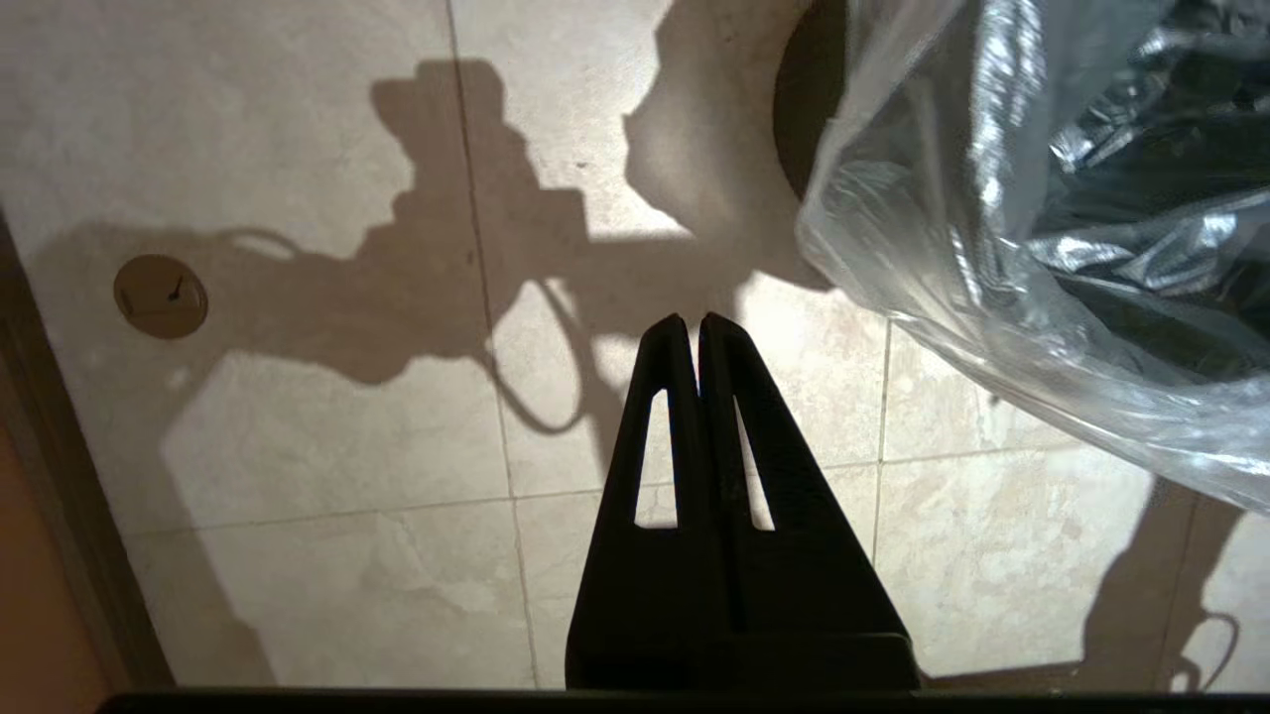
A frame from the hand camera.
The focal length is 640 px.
the round floor cover seen at (160, 296) span across:
6.0 cm
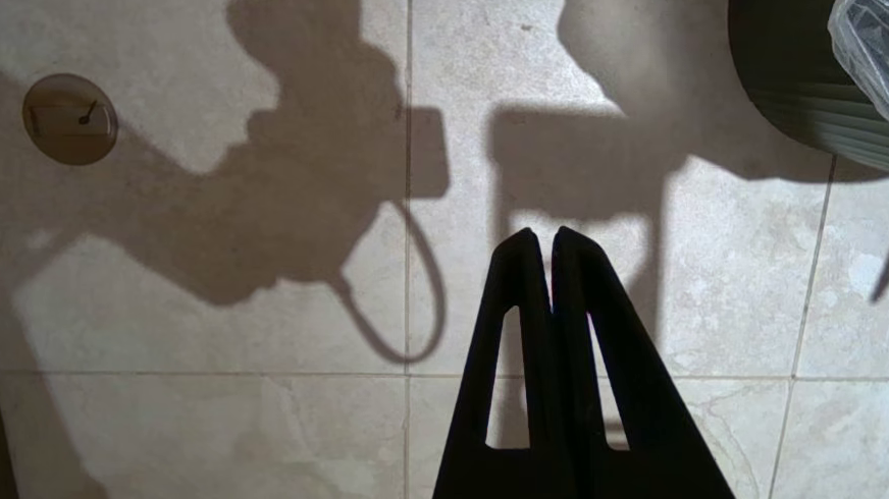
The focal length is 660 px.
the round floor drain seen at (71, 117) span across:
5.9 cm
